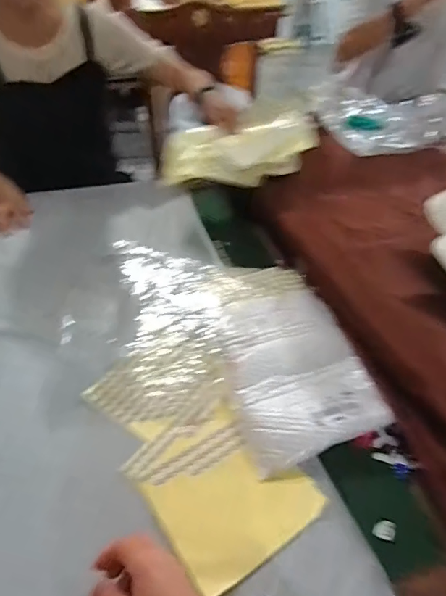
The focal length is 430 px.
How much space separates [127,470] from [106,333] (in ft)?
0.75

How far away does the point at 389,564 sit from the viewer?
18.17 inches

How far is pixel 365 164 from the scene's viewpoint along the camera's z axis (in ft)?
3.00

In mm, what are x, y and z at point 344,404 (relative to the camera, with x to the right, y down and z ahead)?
(157, 138, 552)

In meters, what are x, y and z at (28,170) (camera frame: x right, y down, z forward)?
(-0.541, -0.353, 1.186)

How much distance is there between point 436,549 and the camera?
0.47 meters

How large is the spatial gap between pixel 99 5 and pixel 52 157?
1.361 ft

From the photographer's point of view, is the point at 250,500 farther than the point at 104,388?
No

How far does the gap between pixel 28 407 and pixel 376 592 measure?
468 millimetres

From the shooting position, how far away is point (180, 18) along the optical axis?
4.517 ft

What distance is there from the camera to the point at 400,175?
87.1cm

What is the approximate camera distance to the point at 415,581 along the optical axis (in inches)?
17.52

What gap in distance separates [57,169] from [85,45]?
364 mm

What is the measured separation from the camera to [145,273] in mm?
769

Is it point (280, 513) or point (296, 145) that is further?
point (296, 145)

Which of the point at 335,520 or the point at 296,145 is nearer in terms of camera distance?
the point at 335,520

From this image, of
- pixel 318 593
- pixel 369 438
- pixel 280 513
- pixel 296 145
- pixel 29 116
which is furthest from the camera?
pixel 29 116

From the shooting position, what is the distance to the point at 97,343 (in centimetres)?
65.5

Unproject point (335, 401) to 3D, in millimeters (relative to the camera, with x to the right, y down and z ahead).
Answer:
(147, 135, 557)

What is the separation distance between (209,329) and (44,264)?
1.251ft

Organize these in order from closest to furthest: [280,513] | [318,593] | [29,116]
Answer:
1. [318,593]
2. [280,513]
3. [29,116]

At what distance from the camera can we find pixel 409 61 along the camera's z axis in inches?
48.31

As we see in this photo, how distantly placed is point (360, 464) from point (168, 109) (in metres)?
1.16
